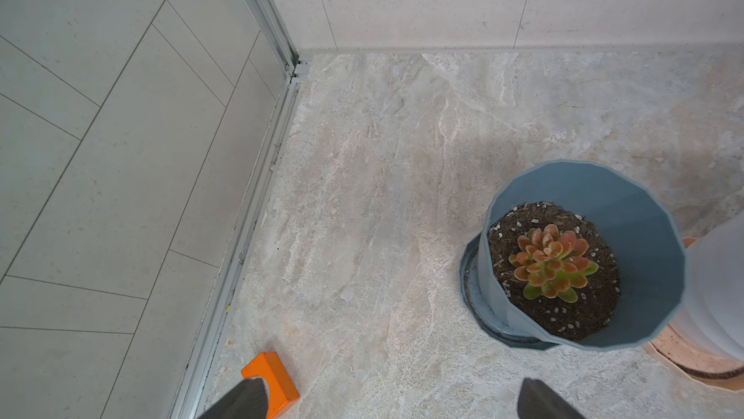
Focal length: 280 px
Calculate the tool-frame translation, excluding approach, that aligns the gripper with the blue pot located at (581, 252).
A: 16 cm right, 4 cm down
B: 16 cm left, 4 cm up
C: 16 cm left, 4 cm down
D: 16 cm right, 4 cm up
A
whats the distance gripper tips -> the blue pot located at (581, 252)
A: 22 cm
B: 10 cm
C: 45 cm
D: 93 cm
A
